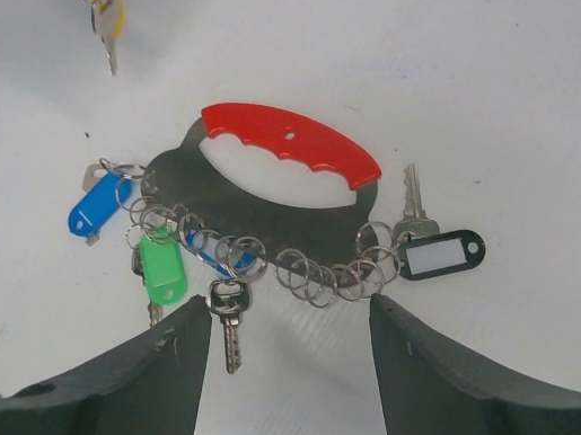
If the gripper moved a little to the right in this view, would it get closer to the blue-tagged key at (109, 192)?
no
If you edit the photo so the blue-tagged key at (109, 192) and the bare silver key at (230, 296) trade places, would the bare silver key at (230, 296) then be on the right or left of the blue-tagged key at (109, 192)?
left
